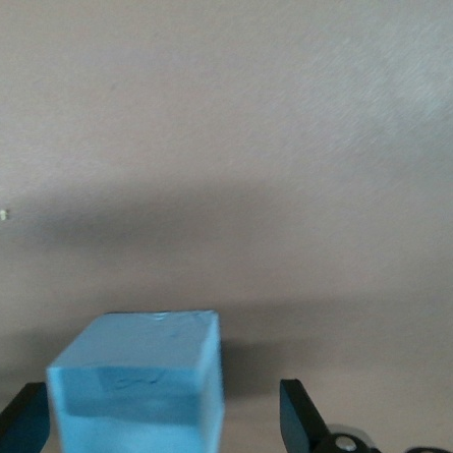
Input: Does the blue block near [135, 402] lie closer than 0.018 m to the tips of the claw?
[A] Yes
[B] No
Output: B
